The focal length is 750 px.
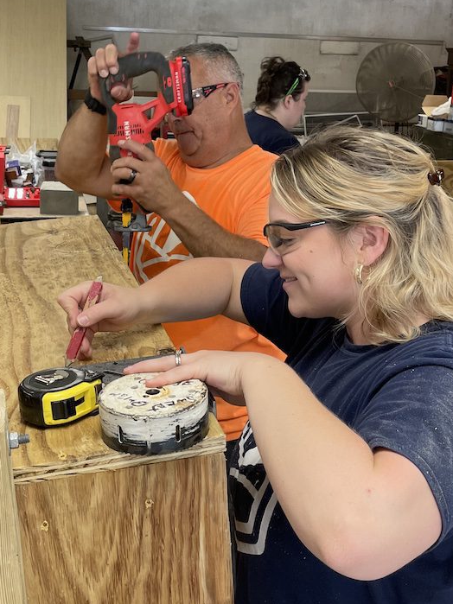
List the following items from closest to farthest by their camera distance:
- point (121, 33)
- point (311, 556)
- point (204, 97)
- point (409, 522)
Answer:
point (409, 522), point (311, 556), point (204, 97), point (121, 33)

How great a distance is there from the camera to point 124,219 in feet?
6.17

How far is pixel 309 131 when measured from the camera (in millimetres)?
8222

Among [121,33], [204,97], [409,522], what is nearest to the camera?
[409,522]

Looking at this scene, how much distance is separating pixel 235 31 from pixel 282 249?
7.64 m

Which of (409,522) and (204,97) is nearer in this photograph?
(409,522)

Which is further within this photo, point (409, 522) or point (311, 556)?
point (311, 556)

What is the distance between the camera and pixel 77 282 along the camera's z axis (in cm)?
119

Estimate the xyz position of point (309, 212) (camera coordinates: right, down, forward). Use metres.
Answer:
(0.11, -0.12, 0.99)

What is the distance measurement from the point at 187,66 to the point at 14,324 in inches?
43.0

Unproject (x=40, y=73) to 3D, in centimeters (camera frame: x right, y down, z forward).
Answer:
(-178, -218, 684)

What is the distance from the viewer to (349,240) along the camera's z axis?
997 millimetres

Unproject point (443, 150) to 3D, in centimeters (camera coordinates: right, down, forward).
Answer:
(134, -95, 468)

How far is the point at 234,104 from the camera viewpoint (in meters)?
1.92

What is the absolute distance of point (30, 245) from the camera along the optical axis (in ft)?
4.47

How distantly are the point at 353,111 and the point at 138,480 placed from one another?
27.3 ft

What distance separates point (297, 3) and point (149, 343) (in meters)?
8.01

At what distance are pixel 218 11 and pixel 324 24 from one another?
1.26 m

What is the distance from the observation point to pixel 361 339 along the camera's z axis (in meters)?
1.04

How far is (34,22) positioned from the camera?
679 cm

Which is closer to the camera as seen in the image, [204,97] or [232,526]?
[232,526]

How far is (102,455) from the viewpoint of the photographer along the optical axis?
0.71m

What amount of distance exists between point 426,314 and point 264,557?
0.38m
